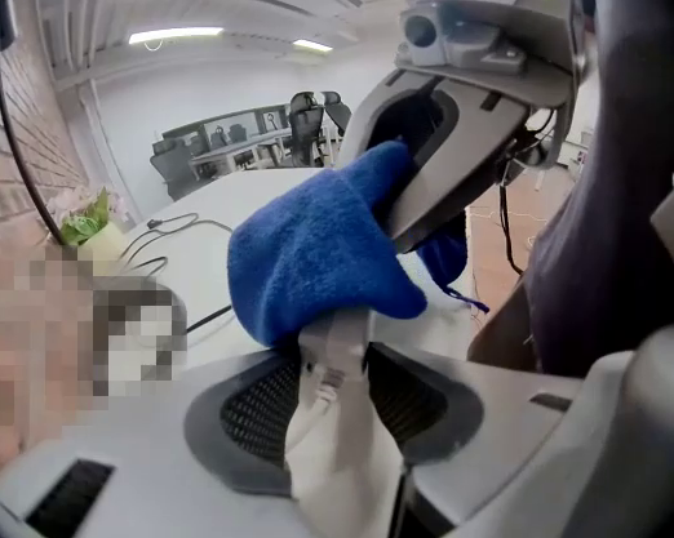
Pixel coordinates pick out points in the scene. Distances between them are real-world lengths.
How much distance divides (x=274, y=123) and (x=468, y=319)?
16.806ft

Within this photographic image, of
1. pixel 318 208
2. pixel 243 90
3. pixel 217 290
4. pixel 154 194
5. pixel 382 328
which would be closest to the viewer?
pixel 318 208

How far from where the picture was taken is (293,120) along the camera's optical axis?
1.518 metres

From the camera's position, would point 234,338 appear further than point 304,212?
Yes

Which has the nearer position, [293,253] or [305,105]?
[293,253]

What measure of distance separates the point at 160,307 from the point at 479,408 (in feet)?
0.943

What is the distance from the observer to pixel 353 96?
3.591 metres

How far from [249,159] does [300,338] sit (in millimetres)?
3871

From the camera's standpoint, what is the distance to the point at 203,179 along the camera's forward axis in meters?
2.371

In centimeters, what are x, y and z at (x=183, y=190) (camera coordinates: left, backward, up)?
(212.9, -214.3, 105.8)

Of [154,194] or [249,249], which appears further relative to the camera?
[154,194]

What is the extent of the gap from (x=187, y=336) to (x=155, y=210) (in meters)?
3.751

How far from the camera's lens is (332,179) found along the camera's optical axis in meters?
0.093

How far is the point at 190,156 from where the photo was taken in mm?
2125

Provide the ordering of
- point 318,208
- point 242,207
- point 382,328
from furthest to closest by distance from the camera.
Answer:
1. point 242,207
2. point 382,328
3. point 318,208

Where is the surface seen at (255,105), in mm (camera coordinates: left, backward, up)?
(1778, -3182, 3530)

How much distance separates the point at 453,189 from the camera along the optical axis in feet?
0.278

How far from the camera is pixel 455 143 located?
0.266 feet

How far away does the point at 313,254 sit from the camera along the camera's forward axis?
3.59 inches

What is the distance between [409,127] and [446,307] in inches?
5.54

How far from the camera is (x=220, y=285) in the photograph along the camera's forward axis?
0.670 feet

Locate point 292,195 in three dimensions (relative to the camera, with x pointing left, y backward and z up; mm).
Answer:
(22, -91, 36)

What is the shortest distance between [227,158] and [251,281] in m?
2.549
